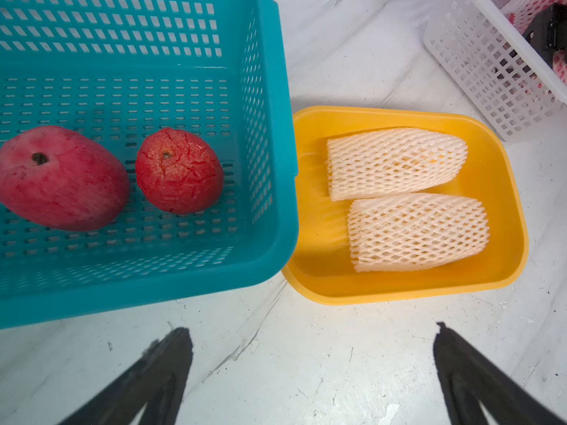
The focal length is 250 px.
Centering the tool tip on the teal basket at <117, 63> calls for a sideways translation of 8.3 in to the left.
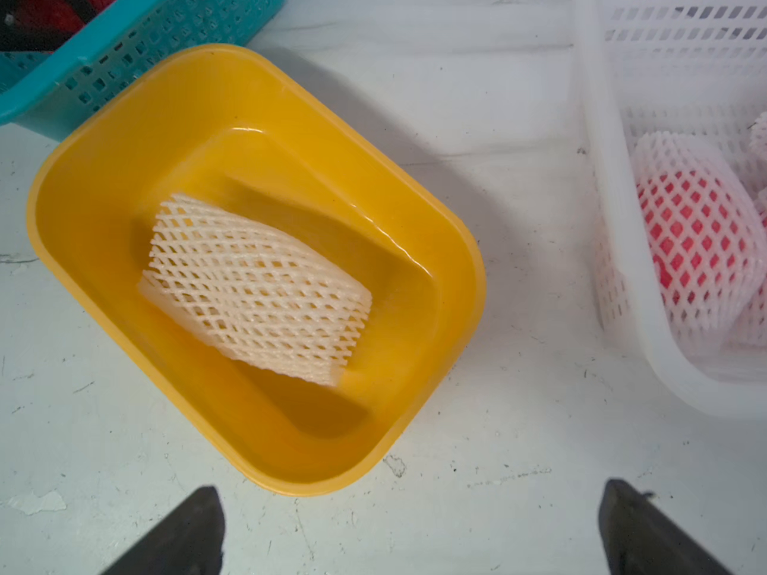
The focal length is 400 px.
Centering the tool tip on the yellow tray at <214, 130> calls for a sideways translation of 5.7 in to the left.
